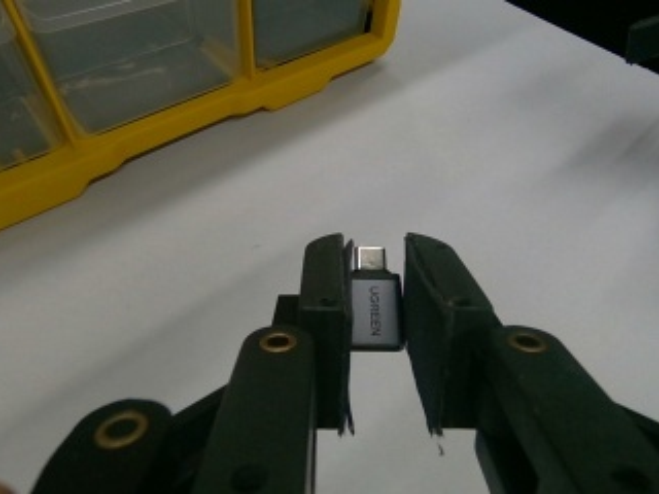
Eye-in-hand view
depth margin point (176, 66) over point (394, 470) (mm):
80
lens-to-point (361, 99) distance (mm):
345
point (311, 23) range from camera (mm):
318
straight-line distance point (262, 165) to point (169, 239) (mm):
79
